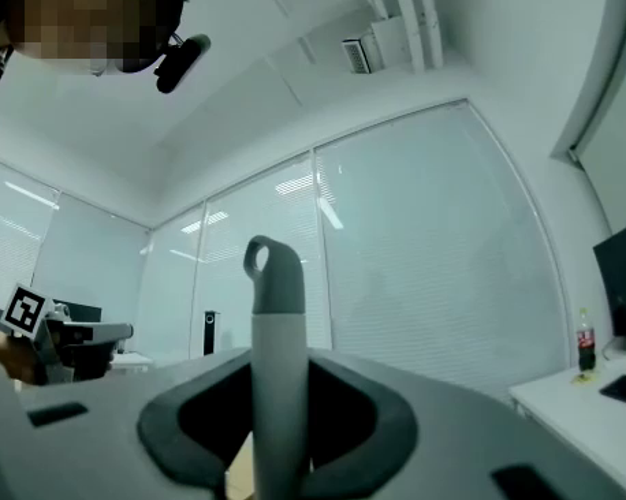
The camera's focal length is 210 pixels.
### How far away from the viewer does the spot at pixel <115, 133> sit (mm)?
1797 mm or so.

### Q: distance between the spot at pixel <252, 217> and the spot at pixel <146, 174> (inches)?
They're about 85.2 in apart.

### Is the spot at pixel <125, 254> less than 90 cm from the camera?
Nope

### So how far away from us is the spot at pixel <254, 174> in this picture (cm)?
The spot at pixel <254, 174> sits about 161.9 cm away.

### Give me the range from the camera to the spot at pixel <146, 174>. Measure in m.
2.261 m.

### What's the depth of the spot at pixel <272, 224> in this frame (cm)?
140.3 cm.

